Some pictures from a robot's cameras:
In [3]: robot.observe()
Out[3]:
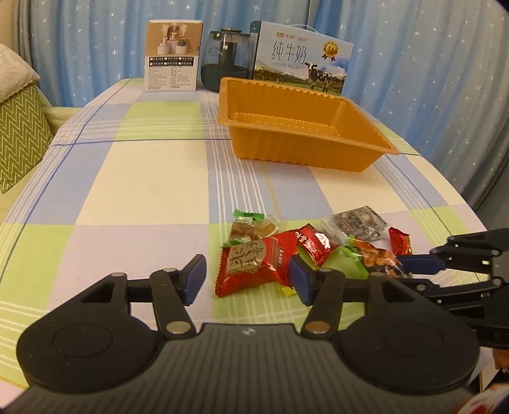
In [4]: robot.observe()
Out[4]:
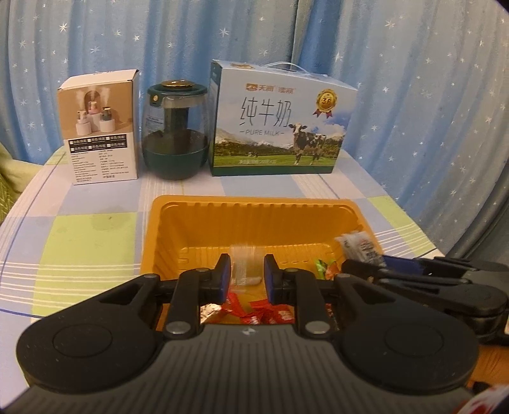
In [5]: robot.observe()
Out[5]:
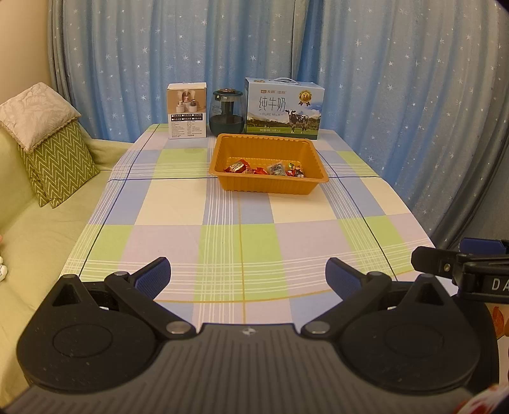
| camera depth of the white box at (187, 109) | 29.3 inches. |
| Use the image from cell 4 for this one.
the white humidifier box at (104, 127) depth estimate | 12.7 inches. |
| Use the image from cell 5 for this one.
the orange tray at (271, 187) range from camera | 21.7 inches. |
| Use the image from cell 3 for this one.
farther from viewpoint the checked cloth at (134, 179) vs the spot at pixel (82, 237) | The checked cloth at (134, 179). |
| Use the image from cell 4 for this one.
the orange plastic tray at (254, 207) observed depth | 11.3 inches. |
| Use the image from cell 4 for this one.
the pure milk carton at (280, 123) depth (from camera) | 16.2 inches. |
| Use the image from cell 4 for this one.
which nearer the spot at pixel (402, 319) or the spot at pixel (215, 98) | The spot at pixel (402, 319). |
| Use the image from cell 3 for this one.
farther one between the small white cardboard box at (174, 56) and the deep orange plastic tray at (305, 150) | The small white cardboard box. |
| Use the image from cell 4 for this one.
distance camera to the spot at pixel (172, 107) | 13.1 inches. |
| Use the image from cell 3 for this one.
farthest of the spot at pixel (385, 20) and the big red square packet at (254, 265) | The spot at pixel (385, 20). |
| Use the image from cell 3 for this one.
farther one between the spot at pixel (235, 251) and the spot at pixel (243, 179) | The spot at pixel (243, 179). |
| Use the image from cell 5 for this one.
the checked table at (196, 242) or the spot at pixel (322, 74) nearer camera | The checked table at (196, 242). |
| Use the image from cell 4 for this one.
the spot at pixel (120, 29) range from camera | 18.7 inches. |
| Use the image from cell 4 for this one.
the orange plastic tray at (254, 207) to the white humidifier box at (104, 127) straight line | 10.8 inches. |
